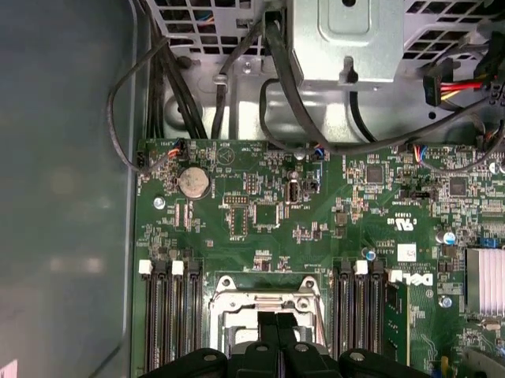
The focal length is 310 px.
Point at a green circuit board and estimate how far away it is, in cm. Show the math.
Position in the image: (278, 218)
Edges: (134, 258), (465, 259)
Apparent size = sqrt((465 - 134)^2 + (259 - 258)^2) = 331 px
Real size ≈ 22.5 cm
Distance from the camera = focal length * real size / apparent size = 310 * 22.5 / 331 = 21.1 cm
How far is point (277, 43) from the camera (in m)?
0.143
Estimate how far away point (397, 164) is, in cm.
21.5
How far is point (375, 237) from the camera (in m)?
0.212
